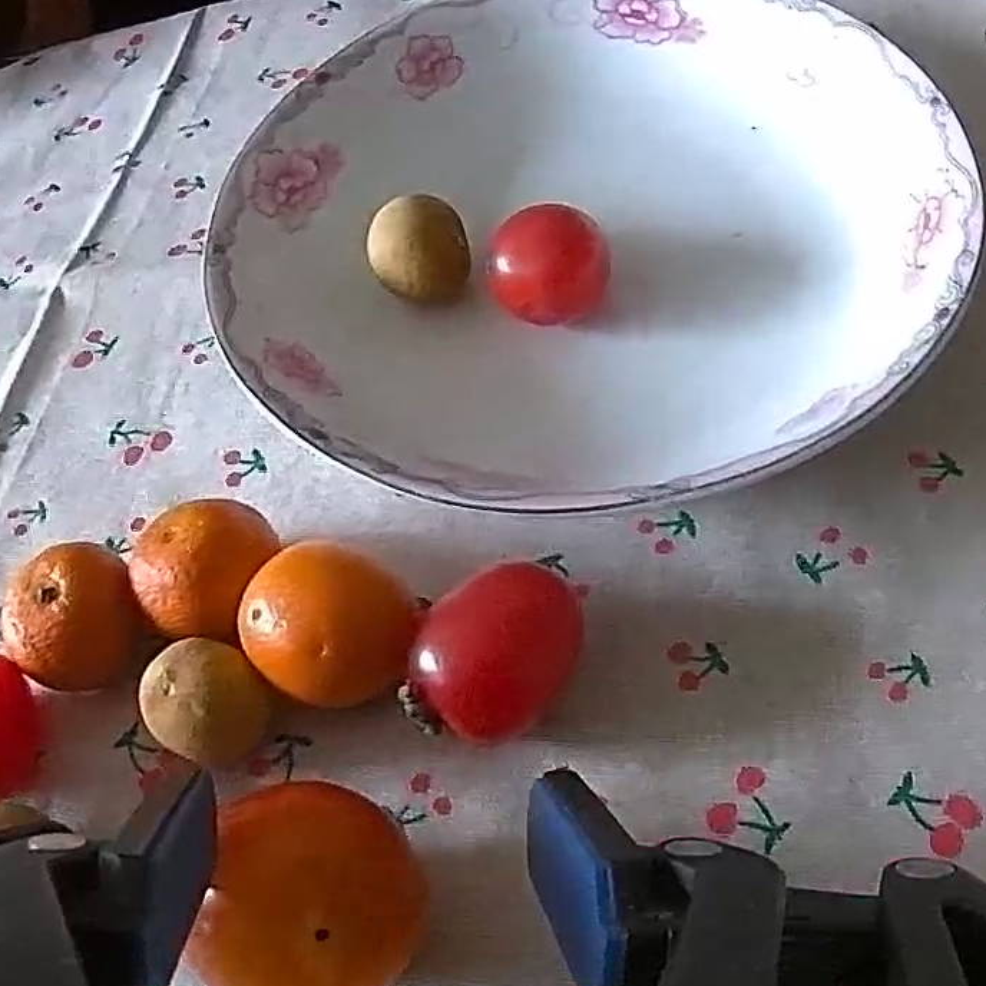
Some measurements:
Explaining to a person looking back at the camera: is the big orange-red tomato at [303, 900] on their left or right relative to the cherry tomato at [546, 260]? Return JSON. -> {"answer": "right"}
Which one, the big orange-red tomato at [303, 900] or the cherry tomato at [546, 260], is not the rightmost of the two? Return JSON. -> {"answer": "the big orange-red tomato"}
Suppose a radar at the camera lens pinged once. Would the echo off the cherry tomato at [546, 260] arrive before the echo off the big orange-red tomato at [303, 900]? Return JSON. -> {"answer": "no"}
